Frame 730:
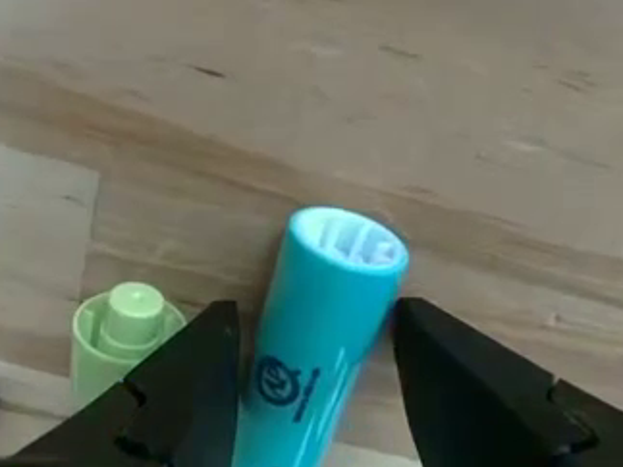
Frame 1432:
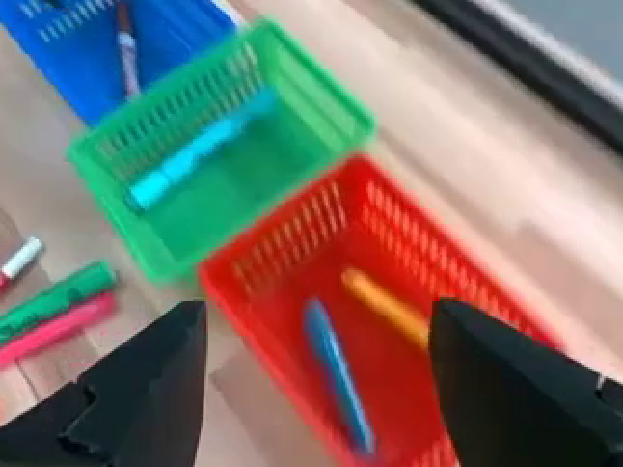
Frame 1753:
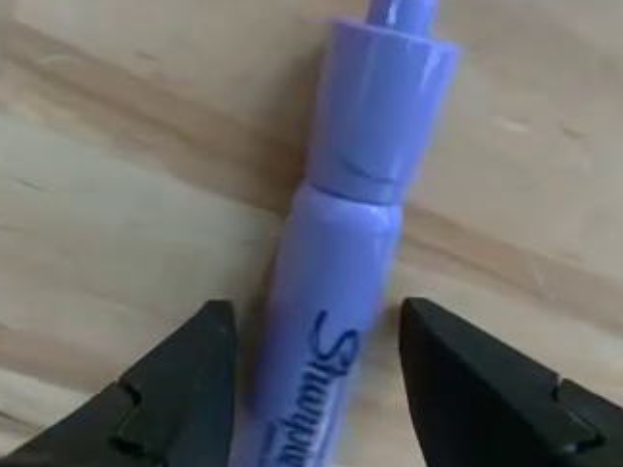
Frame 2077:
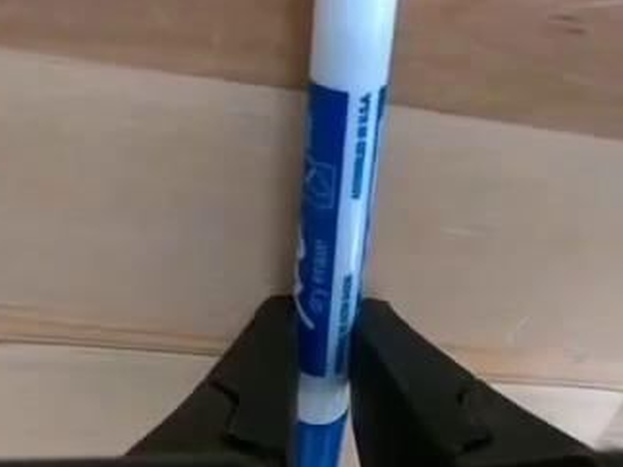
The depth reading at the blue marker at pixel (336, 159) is 3 inches.
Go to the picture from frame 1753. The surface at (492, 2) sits 4 inches from the camera.
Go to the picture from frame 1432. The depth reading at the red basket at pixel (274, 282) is 15 inches.
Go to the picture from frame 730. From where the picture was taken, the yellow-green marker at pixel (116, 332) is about 4 inches away.
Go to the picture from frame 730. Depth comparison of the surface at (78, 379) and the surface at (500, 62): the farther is the surface at (78, 379).
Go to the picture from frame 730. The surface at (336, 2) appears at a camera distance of 3 inches.
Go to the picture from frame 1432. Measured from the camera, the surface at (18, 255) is 15 inches away.
